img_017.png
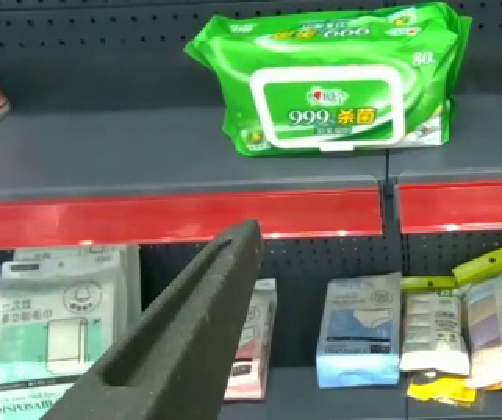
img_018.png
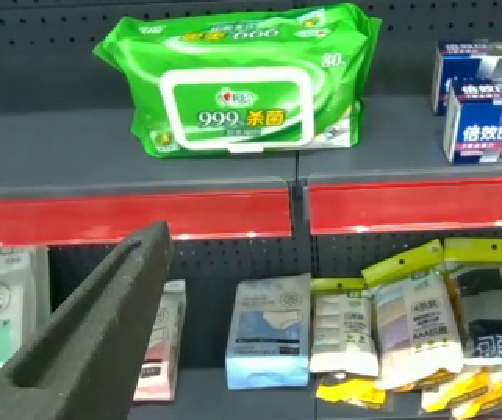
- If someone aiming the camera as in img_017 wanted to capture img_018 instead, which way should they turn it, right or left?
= right
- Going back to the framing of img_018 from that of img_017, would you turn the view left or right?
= right
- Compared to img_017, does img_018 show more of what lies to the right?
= yes
